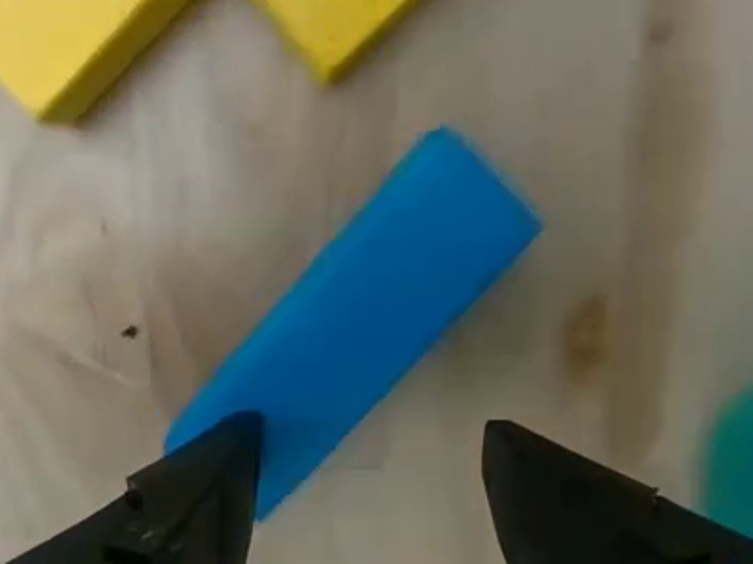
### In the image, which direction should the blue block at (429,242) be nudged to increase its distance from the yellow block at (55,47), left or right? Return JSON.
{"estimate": "right"}

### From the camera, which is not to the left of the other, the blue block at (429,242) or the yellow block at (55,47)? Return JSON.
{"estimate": "the blue block"}

